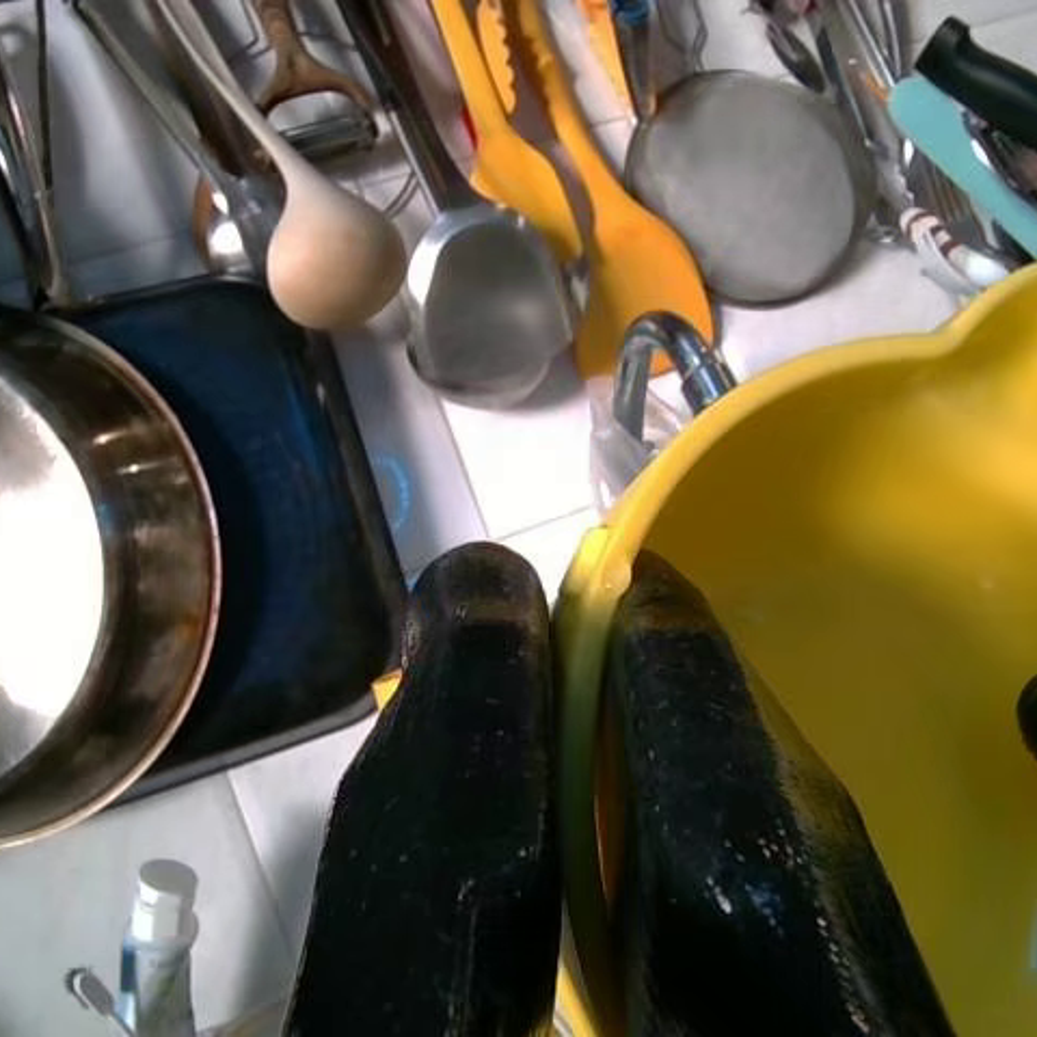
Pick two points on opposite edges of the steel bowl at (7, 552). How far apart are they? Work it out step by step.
Real size ≈ 26.3 cm
Opposite edges: (7, 312), (7, 843)
Size in pixels = 843 - 312 = 531 px
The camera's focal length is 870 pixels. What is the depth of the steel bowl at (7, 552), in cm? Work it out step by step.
Distance from the camera = focal length · real size / size in pixels = 870 · 26.3 / 531 = 43.1 cm
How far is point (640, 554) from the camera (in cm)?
9.4
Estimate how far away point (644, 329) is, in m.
0.39
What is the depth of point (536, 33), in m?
0.54
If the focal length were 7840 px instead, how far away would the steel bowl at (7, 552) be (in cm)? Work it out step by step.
Distance from the camera = focal length · real size / size in pixels = 7840 · 26.3 / 531 = 388.3 cm
